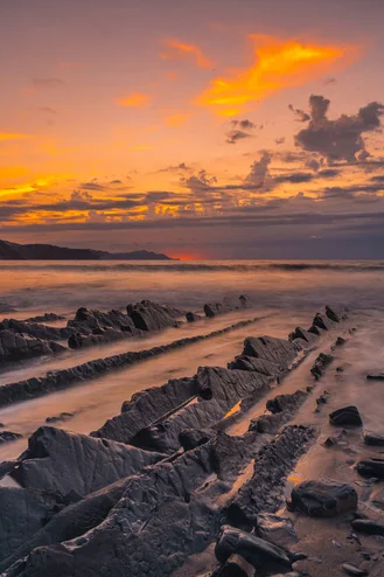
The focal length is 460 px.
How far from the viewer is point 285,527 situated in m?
3.64

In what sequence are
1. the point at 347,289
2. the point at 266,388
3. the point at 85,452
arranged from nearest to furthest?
the point at 85,452, the point at 266,388, the point at 347,289

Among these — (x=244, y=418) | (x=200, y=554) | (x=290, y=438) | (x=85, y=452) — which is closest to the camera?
(x=200, y=554)

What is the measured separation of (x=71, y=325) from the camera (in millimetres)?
14006

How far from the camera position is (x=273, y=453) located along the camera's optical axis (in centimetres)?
498

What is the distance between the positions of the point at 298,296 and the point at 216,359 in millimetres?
22834

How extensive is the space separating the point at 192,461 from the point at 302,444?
169 cm

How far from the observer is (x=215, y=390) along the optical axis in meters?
6.92

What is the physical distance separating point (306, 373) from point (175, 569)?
21.5ft

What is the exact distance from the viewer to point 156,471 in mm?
3927

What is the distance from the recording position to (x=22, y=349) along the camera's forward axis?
10368 millimetres

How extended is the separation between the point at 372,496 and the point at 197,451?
1.67 metres

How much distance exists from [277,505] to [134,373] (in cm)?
569

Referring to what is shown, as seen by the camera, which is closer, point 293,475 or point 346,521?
point 346,521

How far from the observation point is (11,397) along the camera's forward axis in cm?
764

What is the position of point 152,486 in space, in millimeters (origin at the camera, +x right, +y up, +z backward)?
(-321, -1602, -3721)

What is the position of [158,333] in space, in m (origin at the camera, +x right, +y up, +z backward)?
(-1.07, -1.43, -14.47)

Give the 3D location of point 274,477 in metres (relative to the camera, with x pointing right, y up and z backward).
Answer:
(0.82, -1.87, -4.56)

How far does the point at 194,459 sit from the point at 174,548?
1167 mm

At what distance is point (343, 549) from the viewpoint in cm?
343

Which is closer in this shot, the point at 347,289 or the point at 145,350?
the point at 145,350

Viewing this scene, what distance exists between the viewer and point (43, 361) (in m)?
10.2
